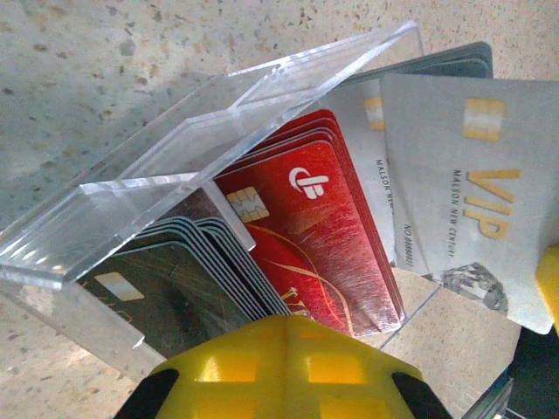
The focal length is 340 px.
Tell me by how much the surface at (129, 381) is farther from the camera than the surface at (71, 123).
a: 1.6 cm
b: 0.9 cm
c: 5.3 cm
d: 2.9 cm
d
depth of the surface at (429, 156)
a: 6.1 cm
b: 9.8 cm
b
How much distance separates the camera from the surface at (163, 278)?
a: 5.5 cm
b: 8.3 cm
b
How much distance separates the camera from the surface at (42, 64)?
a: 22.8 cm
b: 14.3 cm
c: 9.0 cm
c
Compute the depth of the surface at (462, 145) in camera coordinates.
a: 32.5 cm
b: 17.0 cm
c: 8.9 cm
c
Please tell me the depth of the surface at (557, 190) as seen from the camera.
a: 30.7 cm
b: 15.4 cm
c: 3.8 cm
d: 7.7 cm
d
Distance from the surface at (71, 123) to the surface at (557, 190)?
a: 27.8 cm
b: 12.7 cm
b
